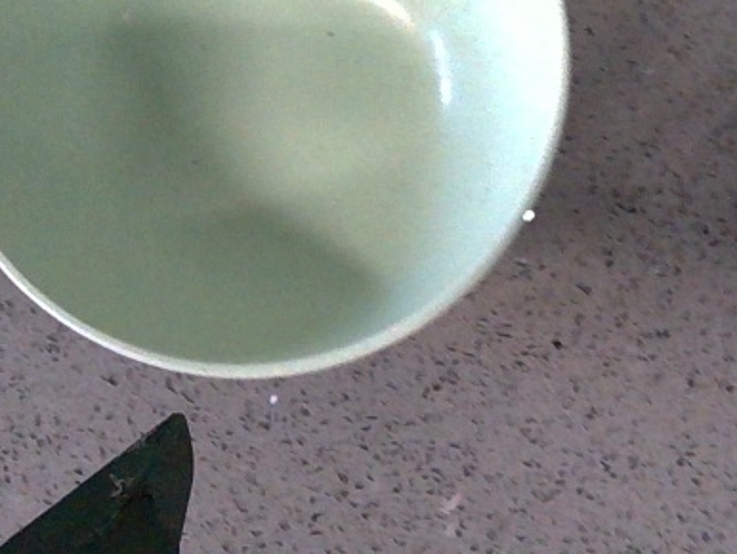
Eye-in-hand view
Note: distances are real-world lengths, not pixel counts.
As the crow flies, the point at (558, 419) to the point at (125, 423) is 12 cm.
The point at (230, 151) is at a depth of 22 cm.
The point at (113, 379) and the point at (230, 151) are 7 cm apart.
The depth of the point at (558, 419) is 21 cm.
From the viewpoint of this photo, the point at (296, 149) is 21 cm away.
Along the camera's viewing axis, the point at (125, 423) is 21 cm out.
